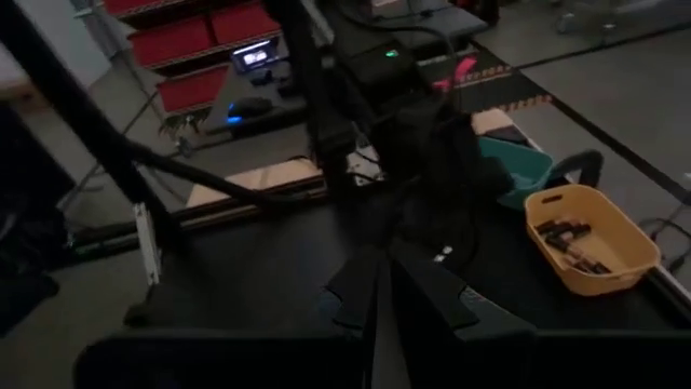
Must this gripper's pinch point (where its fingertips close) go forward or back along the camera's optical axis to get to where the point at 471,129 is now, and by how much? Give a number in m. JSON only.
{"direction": "forward", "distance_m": 0.199}

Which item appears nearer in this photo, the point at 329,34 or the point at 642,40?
the point at 329,34

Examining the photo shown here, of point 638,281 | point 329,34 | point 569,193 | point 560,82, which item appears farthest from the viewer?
point 560,82

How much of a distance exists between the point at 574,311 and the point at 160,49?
2.700 meters

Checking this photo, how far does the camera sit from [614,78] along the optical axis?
236.5 cm

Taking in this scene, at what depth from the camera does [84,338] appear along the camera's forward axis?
0.573 metres

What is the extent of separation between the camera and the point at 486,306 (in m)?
0.066

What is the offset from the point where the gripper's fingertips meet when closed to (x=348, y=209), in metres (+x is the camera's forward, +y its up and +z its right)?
(0.560, -0.008, -0.010)

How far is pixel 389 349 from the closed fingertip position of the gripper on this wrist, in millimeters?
384

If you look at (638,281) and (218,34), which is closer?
(638,281)

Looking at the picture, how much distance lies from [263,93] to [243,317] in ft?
2.236

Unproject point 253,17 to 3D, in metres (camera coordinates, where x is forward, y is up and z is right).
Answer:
(2.247, 1.142, -0.612)

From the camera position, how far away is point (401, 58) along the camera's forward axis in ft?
1.140

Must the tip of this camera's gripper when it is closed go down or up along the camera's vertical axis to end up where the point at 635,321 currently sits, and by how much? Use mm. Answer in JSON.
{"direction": "down", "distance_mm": 132}

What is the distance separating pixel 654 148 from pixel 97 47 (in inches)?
232.79

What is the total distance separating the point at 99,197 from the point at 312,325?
315.9 centimetres

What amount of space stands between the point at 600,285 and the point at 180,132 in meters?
3.071

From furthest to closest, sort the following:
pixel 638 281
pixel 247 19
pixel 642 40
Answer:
1. pixel 642 40
2. pixel 247 19
3. pixel 638 281

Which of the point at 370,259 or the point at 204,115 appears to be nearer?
the point at 370,259

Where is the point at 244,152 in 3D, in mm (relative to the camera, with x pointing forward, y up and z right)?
(2583, 310, -762)

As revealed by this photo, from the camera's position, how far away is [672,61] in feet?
7.775

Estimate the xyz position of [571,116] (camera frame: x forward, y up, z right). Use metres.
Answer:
(2.149, 0.487, 1.384)

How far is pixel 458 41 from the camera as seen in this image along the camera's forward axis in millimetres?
879

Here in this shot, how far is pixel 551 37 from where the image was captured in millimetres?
3055

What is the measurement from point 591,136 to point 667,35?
5.014 ft

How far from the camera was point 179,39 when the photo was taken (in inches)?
90.82

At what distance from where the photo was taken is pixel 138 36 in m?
2.292
